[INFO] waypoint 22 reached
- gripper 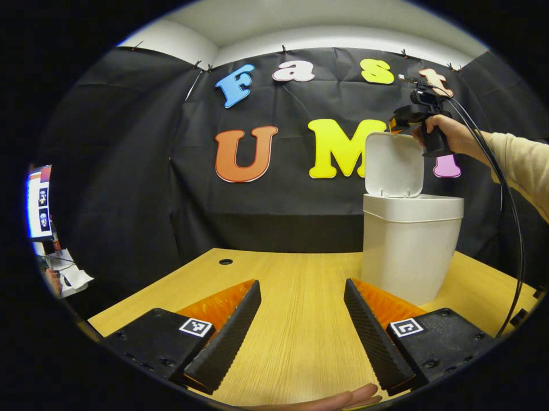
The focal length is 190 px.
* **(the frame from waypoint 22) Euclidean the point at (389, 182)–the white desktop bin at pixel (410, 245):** 0.227m
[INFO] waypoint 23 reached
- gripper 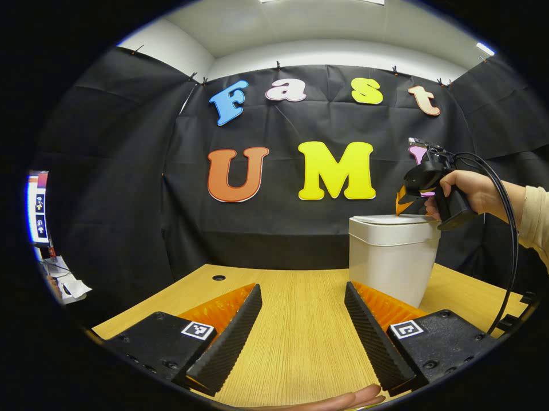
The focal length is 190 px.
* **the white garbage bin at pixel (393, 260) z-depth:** 0.260m
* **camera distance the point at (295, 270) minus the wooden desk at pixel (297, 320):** 0.368m
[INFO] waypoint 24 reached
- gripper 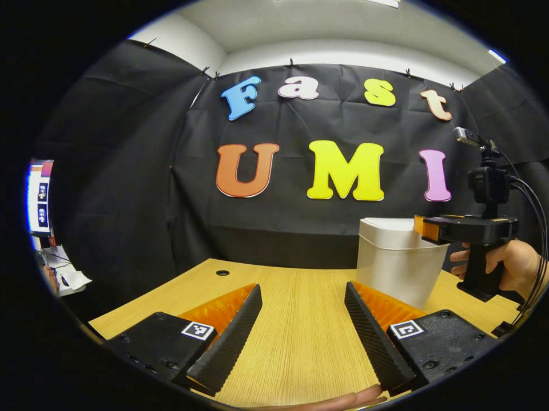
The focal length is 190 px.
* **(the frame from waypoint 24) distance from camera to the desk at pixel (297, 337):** 0.283m
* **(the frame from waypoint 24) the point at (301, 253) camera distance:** 0.719m
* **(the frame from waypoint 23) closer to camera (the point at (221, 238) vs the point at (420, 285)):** The point at (420, 285)
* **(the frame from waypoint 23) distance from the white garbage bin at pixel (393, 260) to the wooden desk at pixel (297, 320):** 0.277m
